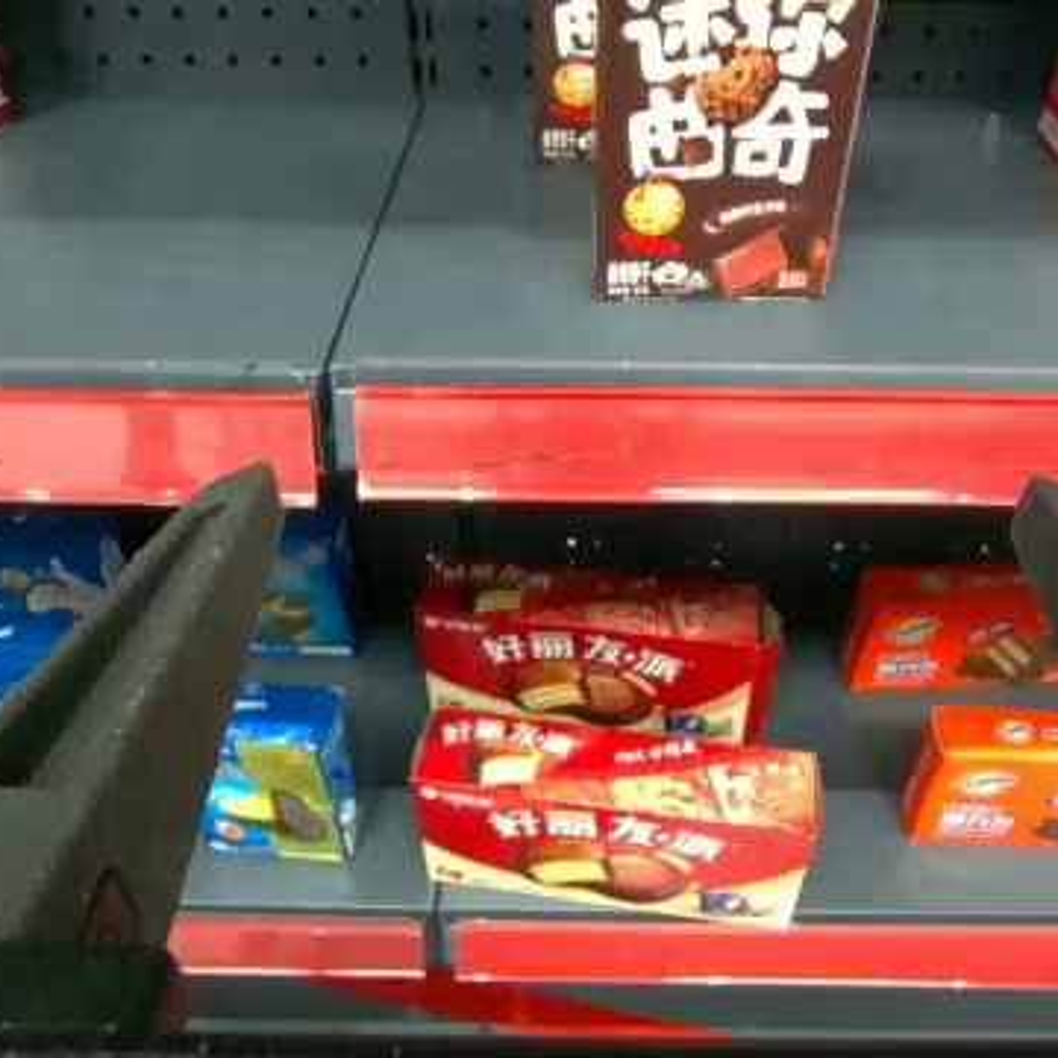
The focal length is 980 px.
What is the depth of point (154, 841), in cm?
8.7
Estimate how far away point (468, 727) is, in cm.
57.5
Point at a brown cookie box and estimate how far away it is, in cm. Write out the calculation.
Location: (715, 148)
Endpoints: (598, 149), (850, 149)
Size in pixels = 850 - 598 = 252 px
Actual size ≈ 9.6 cm
Depth = focal length * actual size / size in pixels = 980 * 9.6 / 252 = 37.3 cm
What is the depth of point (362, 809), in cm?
66.3
